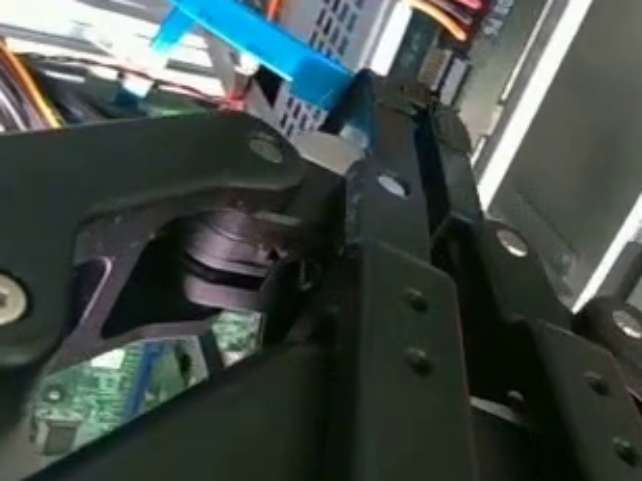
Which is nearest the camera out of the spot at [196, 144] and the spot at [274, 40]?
spot at [196, 144]
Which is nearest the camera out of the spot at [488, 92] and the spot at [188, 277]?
spot at [188, 277]
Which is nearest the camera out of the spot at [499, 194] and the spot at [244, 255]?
spot at [244, 255]
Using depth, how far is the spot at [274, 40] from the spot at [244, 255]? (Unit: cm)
5.9
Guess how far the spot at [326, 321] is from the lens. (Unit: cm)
9.2
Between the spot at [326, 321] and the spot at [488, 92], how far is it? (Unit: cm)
12.1
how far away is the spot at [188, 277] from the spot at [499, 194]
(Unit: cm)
21.0
